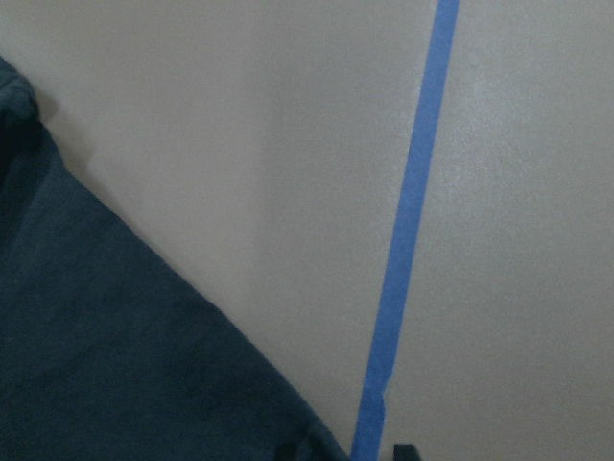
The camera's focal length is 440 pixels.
Query: Estimate the real-world distance between the spot at pixel 260,435 and the spot at pixel 337,365. Use cm. Round it.
Result: 4 cm
Query: What distance is the spot at pixel 377,351 from the camera at (cm)? Round it.
Result: 17 cm
Query: i need the depth for the spot at pixel 327,254
Use cm. Round it.
Result: 19 cm
Query: how far away is the spot at pixel 483,288 from the camera in this shot
Use cm. Round it.
Result: 18 cm
